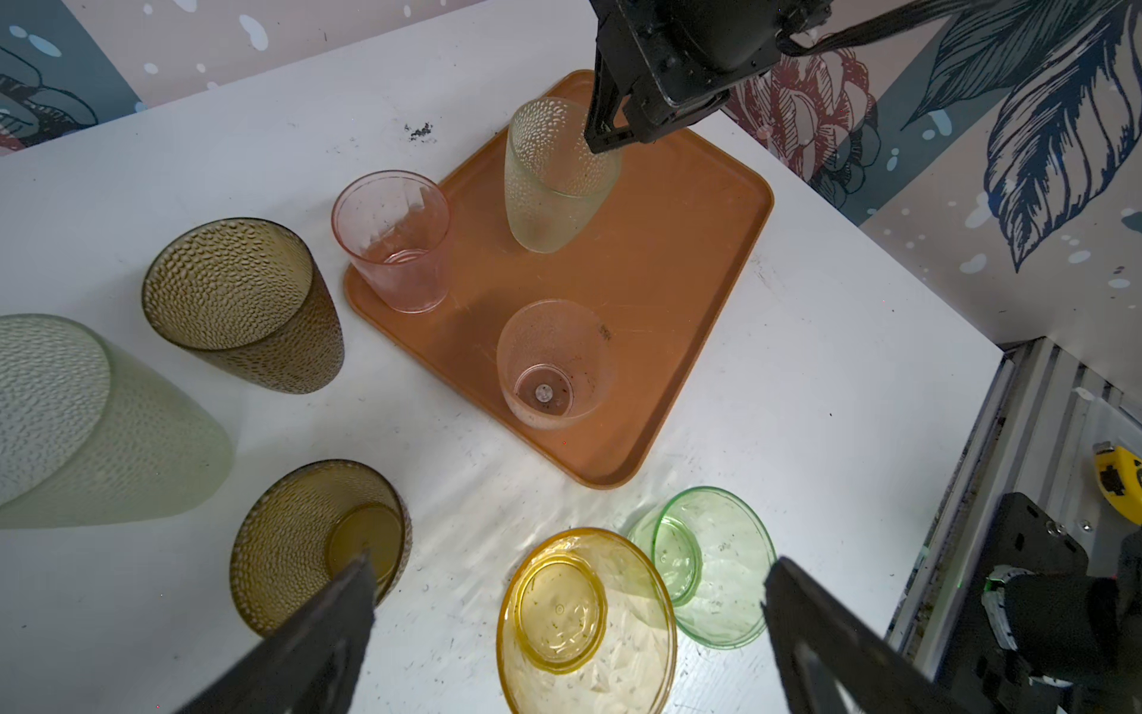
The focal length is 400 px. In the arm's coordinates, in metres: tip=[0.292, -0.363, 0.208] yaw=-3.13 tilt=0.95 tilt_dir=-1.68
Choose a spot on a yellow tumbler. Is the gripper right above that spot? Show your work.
Yellow tumbler: at (581, 617)
Where the gripper would land: (524, 575)
Error right in the picture ≈ 0.047 m
Error up in the picture ≈ -0.024 m
Picture right, in the arm's axes = (cos(yaw), sin(yaw)) = (cos(-3.13), sin(-3.13)) = (-1.000, -0.012)
Picture up, in the arm's axes = (-sin(yaw), cos(yaw)) = (0.012, -1.000)
Move = error right × picture right + error up × picture up = 0.047 × (-1.000, -0.012) + (-0.024) × (0.012, -1.000) = (-0.047, 0.023) m
Goal = tip + move = (0.292, -0.363) + (-0.047, 0.023) = (0.245, -0.340) m
Length of the move = √((-0.047)² + 0.023²) = 0.052 m
Lined up (within 0.02 m)? 0.052 ≥ 0.02, so no
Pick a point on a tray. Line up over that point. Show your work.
Tray: at (679, 260)
Where the gripper would land: (524, 575)
Error right in the picture ≈ 0.146 m
Error up in the picture ≈ 0.253 m
Picture right, in the arm's axes = (cos(yaw), sin(yaw)) = (cos(-3.13), sin(-3.13)) = (-1.000, -0.012)
Picture up, in the arm's axes = (-sin(yaw), cos(yaw)) = (0.012, -1.000)
Move = error right × picture right + error up × picture up = 0.146 × (-1.000, -0.012) + 0.253 × (0.012, -1.000) = (-0.143, -0.255) m
Goal = tip + move = (0.292, -0.363) + (-0.143, -0.255) = (0.149, -0.618) m
Length of the move = √((-0.143)² + (-0.255)²) = 0.292 m
Lined up before moving (within 0.02 m)? 0.292 ≥ 0.02, so no
